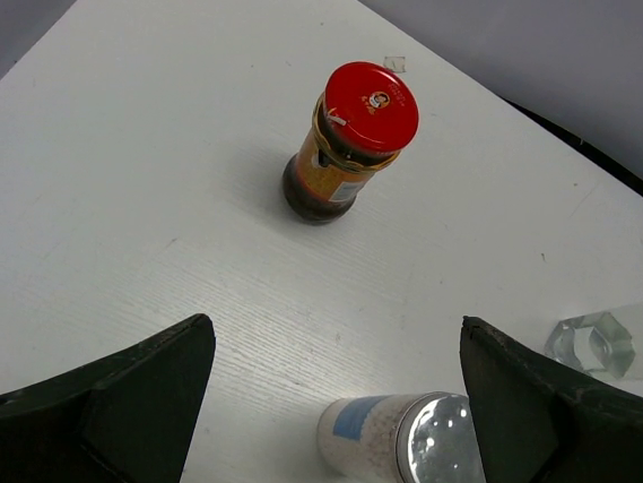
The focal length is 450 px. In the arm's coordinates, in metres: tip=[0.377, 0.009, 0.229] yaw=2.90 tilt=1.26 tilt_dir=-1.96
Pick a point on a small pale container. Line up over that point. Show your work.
Small pale container: pixel (408, 446)
Going straight down, the gripper lands at: (232, 385)
Error right in the picture ≈ 0.066 m
Error up in the picture ≈ -0.040 m
Picture right, in the arm's axes = (cos(yaw), sin(yaw)) = (cos(2.90), sin(2.90)) = (-0.971, 0.239)
Picture up, in the arm's axes = (-sin(yaw), cos(yaw)) = (-0.239, -0.971)
Move = error right × picture right + error up × picture up = 0.066 × (-0.971, 0.239) + (-0.040) × (-0.239, -0.971) = (-0.055, 0.055) m
New position = tip + move = (0.377, 0.009) + (-0.055, 0.055) = (0.322, 0.064) m
Distance to move = √((-0.055)² + 0.055²) = 0.078 m
Already lined up (within 0.02 m)? 0.078 ≥ 0.02, so no
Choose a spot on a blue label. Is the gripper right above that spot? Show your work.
Blue label: pixel (350, 419)
Going straight down, the gripper lands at: (232, 385)
Error right in the picture ≈ 0.069 m
Error up in the picture ≈ -0.025 m
Picture right, in the arm's axes = (cos(yaw), sin(yaw)) = (cos(2.90), sin(2.90)) = (-0.971, 0.239)
Picture up, in the arm's axes = (-sin(yaw), cos(yaw)) = (-0.239, -0.971)
Move = error right × picture right + error up × picture up = 0.069 × (-0.971, 0.239) + (-0.025) × (-0.239, -0.971) = (-0.061, 0.041) m
New position = tip + move = (0.377, 0.009) + (-0.061, 0.041) = (0.316, 0.050) m
Distance to move = √((-0.061)² + 0.041²) = 0.073 m
Lined up (within 0.02 m)? 0.073 ≥ 0.02, so no
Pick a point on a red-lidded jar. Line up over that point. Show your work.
Red-lidded jar: pixel (365, 119)
Going straight down, the gripper lands at: (232, 385)
Error right in the picture ≈ 0.046 m
Error up in the picture ≈ 0.151 m
Picture right, in the arm's axes = (cos(yaw), sin(yaw)) = (cos(2.90), sin(2.90)) = (-0.971, 0.239)
Picture up, in the arm's axes = (-sin(yaw), cos(yaw)) = (-0.239, -0.971)
Move = error right × picture right + error up × picture up = 0.046 × (-0.971, 0.239) + 0.151 × (-0.239, -0.971) = (-0.081, -0.136) m
New position = tip + move = (0.377, 0.009) + (-0.081, -0.136) = (0.296, -0.127) m
Distance to move = √((-0.081)² + (-0.136)²) = 0.158 m
Already lined up (within 0.02 m)? 0.158 ≥ 0.02, so no
